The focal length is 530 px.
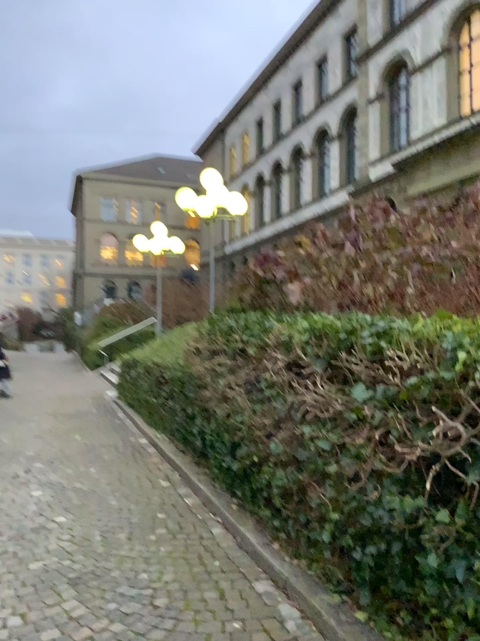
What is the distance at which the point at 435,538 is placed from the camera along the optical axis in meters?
2.14

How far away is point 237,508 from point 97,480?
1520mm

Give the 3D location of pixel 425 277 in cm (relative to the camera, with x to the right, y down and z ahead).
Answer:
(128, -24, 363)

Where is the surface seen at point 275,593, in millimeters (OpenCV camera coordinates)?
(191, 1483, 2809)

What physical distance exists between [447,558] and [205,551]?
1907 millimetres

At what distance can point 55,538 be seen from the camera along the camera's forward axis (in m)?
3.75

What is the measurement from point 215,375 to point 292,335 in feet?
4.87

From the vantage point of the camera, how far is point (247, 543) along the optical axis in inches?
141

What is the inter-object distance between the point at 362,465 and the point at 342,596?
0.69m

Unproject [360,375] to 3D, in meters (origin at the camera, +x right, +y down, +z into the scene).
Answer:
(0.62, 0.32, 2.71)

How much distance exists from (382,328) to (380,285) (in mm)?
1287

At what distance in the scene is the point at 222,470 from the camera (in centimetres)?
428

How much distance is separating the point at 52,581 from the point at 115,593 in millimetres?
449

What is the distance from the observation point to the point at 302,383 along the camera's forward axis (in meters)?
3.24

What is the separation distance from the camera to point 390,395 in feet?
8.16

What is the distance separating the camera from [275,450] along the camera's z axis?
3.28 metres

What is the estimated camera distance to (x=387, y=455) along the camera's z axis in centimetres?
251

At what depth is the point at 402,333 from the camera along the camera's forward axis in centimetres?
256
